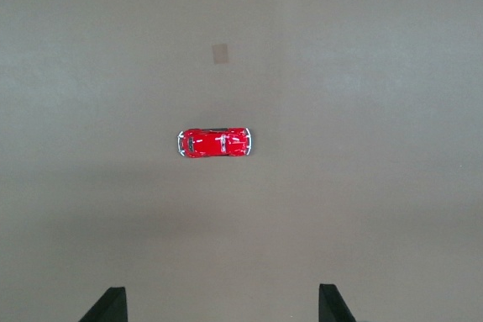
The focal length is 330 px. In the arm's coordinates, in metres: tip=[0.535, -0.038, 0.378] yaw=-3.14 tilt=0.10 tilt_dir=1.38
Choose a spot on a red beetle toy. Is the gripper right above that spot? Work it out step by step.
Red beetle toy: at (215, 143)
Where the gripper would land: (243, 162)
Error right in the image: about -0.043 m
Error up in the image: about 0.037 m
Image right, in the arm's axes = (cos(yaw), sin(yaw)) = (cos(-3.14), sin(-3.14)) = (-1.000, -0.002)
Image up, in the arm's axes = (-sin(yaw), cos(yaw)) = (0.002, -1.000)
Move = error right * image right + error up * image up = -0.043 * (-1.000, -0.002) + 0.037 * (0.002, -1.000) = (0.043, -0.037) m
Goal = tip + move = (0.535, -0.038) + (0.043, -0.037) = (0.578, -0.075) m
Distance to move = sqrt(0.043^2 + (-0.037)^2) = 0.057 m
Lined up (within 0.02 m)? 0.057 >= 0.02, so no
